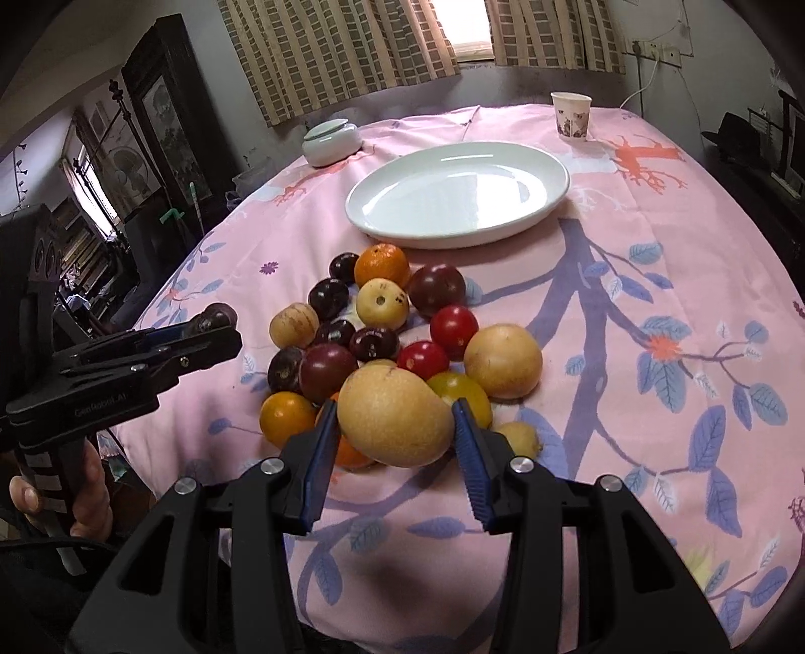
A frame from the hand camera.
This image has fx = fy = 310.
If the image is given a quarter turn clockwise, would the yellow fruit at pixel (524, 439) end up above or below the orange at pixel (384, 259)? Below
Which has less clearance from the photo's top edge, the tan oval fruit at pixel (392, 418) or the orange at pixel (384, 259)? The orange
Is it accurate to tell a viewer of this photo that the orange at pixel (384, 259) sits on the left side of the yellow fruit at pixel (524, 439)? Yes
